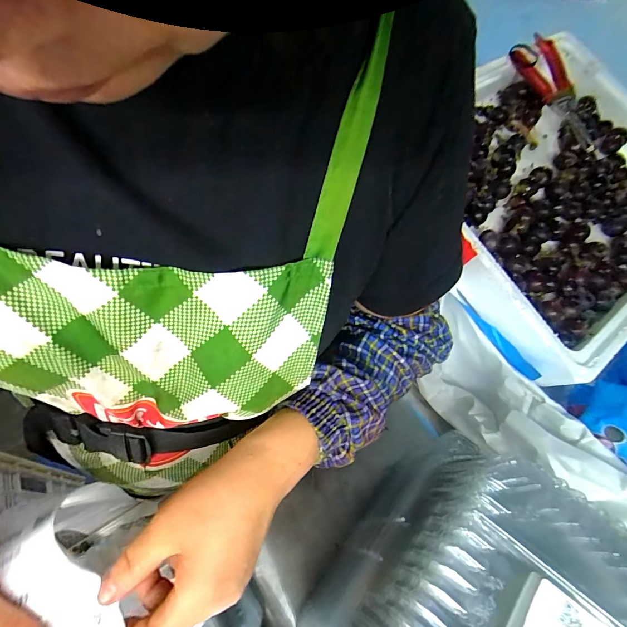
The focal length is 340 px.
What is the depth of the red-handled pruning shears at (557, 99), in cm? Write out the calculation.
Opposite edges: (528, 45), (589, 151)
Real span across the view ~ 17.6 cm
Span in the image = sqrt((589 - 528)**2 + (151 - 45)**2) = 122 px
Depth = focal length * real span / span in the image = 340 * 17.6 / 122 = 49.0 cm
